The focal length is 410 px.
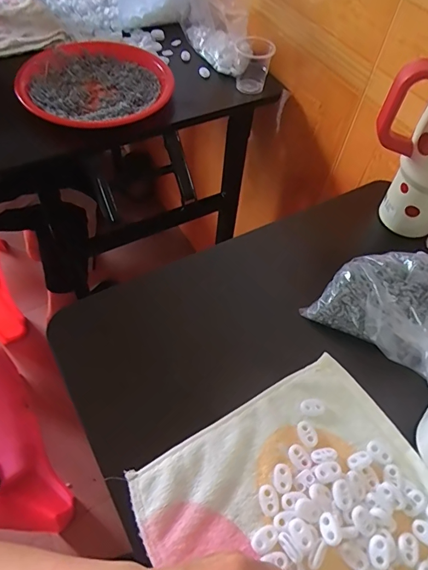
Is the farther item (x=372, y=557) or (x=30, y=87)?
(x=30, y=87)

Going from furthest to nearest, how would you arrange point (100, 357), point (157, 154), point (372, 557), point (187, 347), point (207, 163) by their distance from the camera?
1. point (157, 154)
2. point (207, 163)
3. point (187, 347)
4. point (100, 357)
5. point (372, 557)

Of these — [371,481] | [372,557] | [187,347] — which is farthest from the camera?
[187,347]

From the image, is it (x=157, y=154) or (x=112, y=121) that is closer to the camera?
(x=112, y=121)

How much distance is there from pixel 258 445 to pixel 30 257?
1.34m

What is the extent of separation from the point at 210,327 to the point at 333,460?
239 mm

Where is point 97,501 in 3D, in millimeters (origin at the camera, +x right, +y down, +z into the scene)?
(-300, 557, 1067)

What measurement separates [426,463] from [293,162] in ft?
1.87

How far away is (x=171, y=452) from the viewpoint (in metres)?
0.35

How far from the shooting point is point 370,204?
563 millimetres

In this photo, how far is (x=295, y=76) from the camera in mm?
701

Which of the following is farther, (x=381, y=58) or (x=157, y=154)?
(x=157, y=154)

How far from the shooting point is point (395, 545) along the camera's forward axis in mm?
318

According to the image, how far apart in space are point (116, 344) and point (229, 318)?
0.15m

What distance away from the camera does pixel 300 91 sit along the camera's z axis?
0.70m

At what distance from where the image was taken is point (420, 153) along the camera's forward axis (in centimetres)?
44.5

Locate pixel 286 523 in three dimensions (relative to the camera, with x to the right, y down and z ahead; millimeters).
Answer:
(56, 185, 322)

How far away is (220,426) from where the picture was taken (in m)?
0.37

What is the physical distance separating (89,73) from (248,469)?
2.181 ft

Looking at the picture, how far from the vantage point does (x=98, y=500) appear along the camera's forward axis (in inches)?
42.05

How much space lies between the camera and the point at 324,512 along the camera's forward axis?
1.061 ft

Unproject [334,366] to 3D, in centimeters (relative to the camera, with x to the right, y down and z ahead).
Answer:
(11.8, 8.0, 40.9)

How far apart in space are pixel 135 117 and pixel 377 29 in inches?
13.60
